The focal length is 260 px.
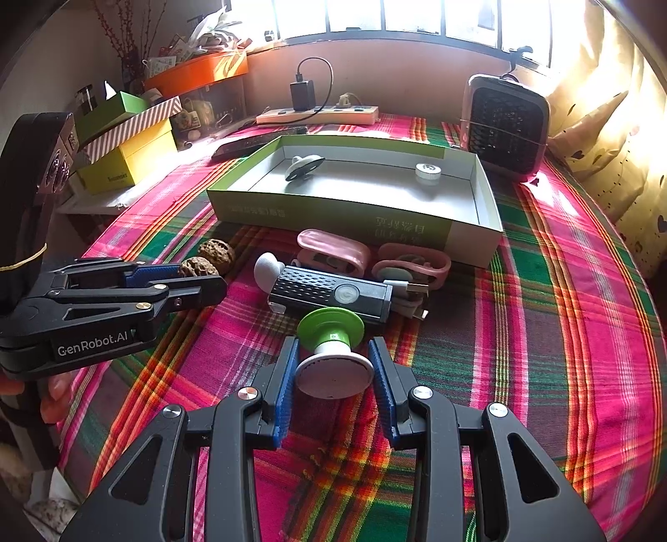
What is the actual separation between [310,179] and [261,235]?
9.9 centimetres

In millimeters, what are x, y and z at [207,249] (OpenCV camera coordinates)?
(-88, -22, 168)

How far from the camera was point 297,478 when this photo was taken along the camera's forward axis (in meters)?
0.092

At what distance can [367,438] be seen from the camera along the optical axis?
0.341 feet

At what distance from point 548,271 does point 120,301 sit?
28.7 cm

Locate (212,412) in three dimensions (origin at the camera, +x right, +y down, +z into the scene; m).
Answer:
(-0.040, 0.045, 0.072)

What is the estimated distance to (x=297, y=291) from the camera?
0.451 ft

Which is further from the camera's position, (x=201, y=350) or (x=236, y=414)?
(x=201, y=350)

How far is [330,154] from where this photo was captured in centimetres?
28.6

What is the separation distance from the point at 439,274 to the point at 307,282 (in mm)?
78

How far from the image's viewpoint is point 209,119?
48.8 centimetres

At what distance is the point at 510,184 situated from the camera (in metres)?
0.250

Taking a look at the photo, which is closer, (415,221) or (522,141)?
(415,221)

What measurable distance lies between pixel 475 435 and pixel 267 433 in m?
0.066

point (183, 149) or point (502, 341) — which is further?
point (183, 149)

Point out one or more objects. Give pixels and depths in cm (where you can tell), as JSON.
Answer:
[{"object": "small heater", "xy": [506, 124], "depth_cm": 20.9}, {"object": "plaid cloth", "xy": [562, 292]}, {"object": "window", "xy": [396, 16]}, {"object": "power strip", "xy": [337, 116], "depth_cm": 41.8}]

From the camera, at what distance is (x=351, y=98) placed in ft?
1.466

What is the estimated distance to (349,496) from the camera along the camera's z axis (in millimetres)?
85
